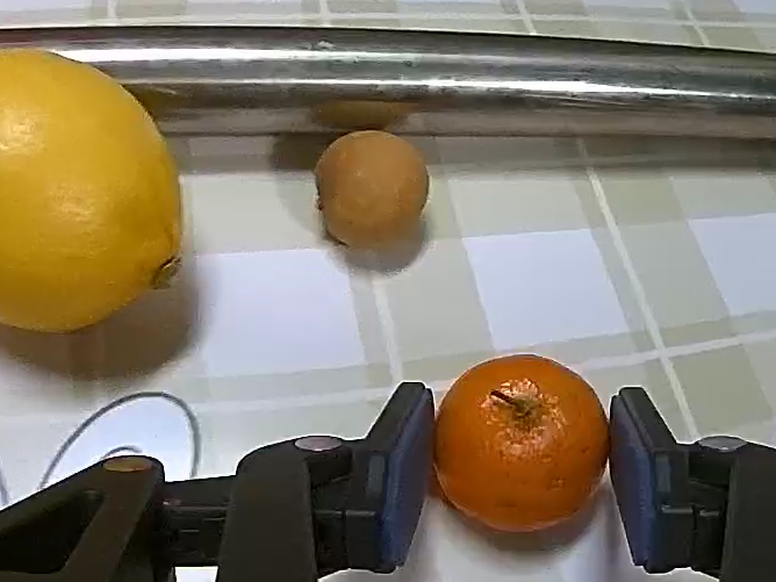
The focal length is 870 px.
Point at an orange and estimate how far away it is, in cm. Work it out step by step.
Location: (523, 432)
Edge pixels: (521, 354), (521, 530)
Apparent span = 530 - 354 = 176 px
Physical span ≈ 3.4 cm
Depth = focal length · physical span / apparent span = 870 · 3.4 / 176 = 16.8 cm
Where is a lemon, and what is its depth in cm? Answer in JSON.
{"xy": [33, 175], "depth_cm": 13.8}
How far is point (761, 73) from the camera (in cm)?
24.3
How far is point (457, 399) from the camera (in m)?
0.17
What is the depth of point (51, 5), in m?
0.23
